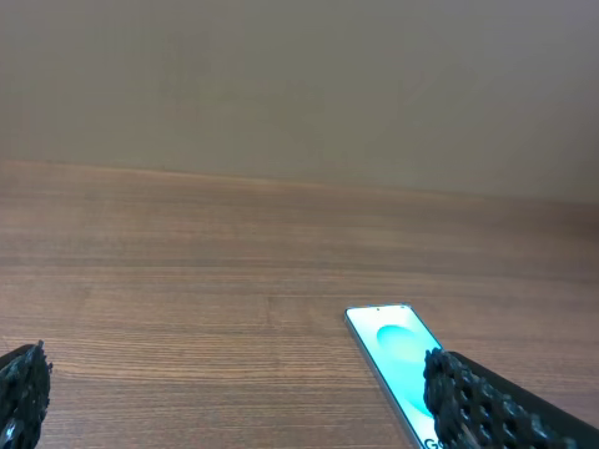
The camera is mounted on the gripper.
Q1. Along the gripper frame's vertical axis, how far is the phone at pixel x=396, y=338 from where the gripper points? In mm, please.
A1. down: 166 millimeters

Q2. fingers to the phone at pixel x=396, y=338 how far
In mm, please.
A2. 288 millimeters

